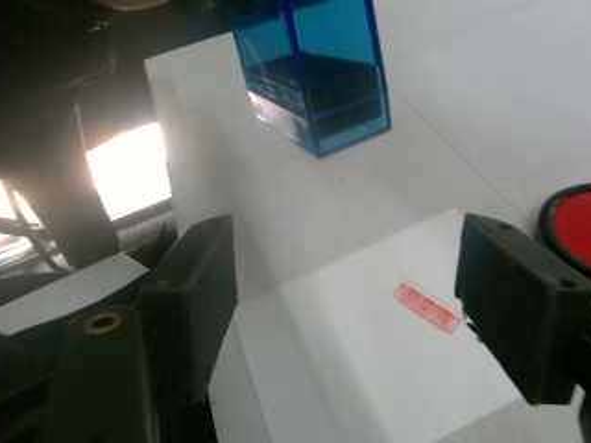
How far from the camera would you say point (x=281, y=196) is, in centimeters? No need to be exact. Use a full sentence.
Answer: From the viewpoint of this photo, point (x=281, y=196) is 28 centimeters away.
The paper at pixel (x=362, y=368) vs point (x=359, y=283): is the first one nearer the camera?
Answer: Yep.
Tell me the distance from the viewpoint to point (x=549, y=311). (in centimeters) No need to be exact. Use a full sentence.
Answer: Looking through the camera, point (x=549, y=311) is about 7 centimeters away.
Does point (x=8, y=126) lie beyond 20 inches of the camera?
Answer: Nope.
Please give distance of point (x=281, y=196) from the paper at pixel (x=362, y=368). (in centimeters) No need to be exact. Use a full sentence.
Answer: Measured in 3D, the distance from point (x=281, y=196) to the paper at pixel (x=362, y=368) is 13 centimeters.
